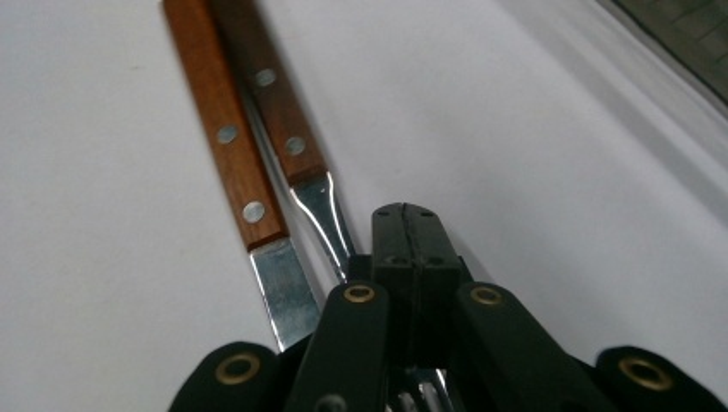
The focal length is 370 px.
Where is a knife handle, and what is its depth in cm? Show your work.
Position in the image: (241, 167)
Edge pixels: (204, 126), (243, 113)
Size in the image = √((243 − 204)² + (126 − 113)²) = 41 px
True size ≈ 1.3 cm
Depth = focal length × true size ÷ size in the image = 370 × 1.3 ÷ 41 = 11.7 cm
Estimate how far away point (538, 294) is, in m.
0.107
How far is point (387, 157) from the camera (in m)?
0.121
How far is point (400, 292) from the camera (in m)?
0.075
